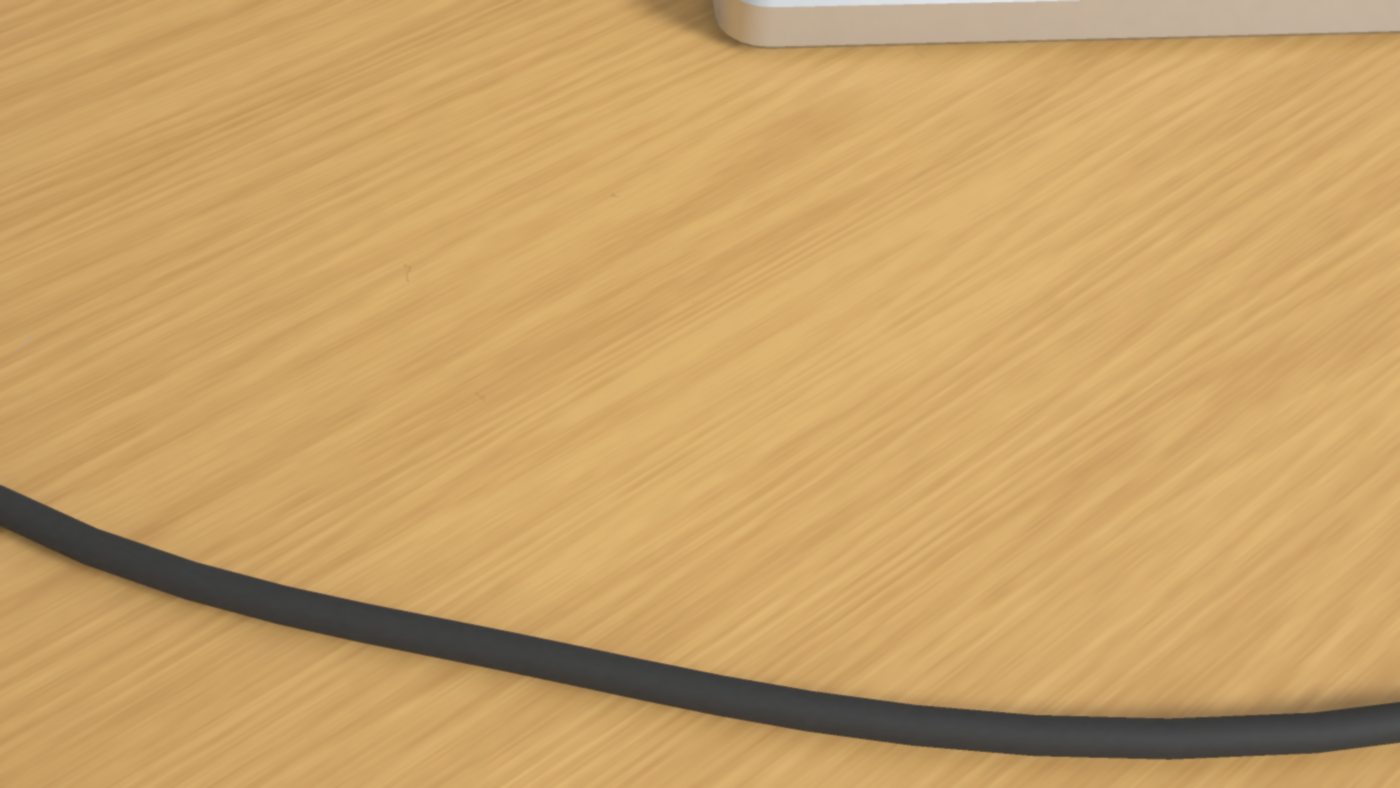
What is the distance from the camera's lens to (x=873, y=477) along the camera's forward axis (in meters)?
0.22

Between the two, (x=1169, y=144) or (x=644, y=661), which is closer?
(x=644, y=661)

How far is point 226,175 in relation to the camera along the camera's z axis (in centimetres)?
25.1

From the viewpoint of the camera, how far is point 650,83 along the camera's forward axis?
0.27 meters

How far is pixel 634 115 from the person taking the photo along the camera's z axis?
26.5 centimetres

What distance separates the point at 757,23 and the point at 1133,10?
0.211 feet

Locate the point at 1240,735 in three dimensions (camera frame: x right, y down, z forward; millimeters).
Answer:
(63, 40, 188)

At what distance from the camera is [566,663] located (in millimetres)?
191

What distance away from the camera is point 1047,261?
24.6 centimetres

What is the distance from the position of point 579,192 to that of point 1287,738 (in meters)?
0.13

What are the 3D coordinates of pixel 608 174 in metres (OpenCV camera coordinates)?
(-0.014, -0.035, 0.255)

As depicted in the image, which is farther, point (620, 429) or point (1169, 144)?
point (1169, 144)

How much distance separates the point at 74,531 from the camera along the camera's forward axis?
201mm

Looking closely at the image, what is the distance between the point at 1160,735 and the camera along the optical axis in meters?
0.19

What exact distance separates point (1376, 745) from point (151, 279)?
0.577 ft

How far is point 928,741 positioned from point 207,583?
88 millimetres

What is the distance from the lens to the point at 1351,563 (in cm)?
21.1

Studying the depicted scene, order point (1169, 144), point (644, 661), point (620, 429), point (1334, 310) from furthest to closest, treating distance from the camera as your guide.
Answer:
point (1169, 144), point (1334, 310), point (620, 429), point (644, 661)

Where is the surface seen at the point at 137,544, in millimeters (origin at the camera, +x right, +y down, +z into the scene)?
(-69, 19, 200)

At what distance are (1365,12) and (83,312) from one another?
21.6 centimetres

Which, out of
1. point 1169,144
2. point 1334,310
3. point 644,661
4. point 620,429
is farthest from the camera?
point 1169,144

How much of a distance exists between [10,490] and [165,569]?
25mm
